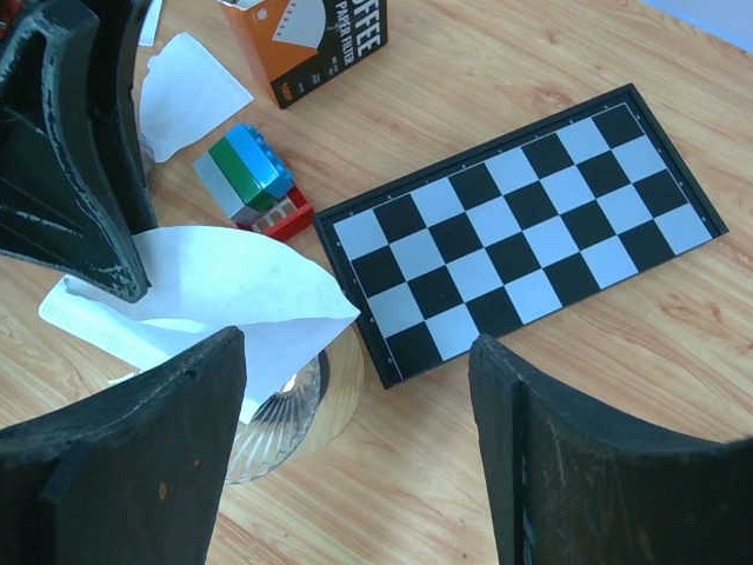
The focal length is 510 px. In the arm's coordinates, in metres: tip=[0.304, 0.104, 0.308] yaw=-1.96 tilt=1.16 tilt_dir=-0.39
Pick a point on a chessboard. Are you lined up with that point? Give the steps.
Chessboard: pixel (524, 224)
Spot straight below the gripper: (373, 395)
Offset right in the picture ≈ 0.128 m
Offset up in the picture ≈ 0.139 m
Picture right, in the arm's axes = (cos(yaw), sin(yaw)) = (cos(-1.96), sin(-1.96)) = (-0.379, -0.925)
Picture up, in the arm's axes = (-sin(yaw), cos(yaw)) = (0.925, -0.379)
Move = offset right × picture right + offset up × picture up = 0.128 × (-0.379, -0.925) + 0.139 × (0.925, -0.379) = (0.080, -0.171) m
New position = tip + move = (0.304, 0.104) + (0.080, -0.171) = (0.384, -0.067) m
Distance to move = √(0.080² + (-0.171)²) = 0.189 m
Lined up (within 0.02 m)? 0.189 ≥ 0.02, so no
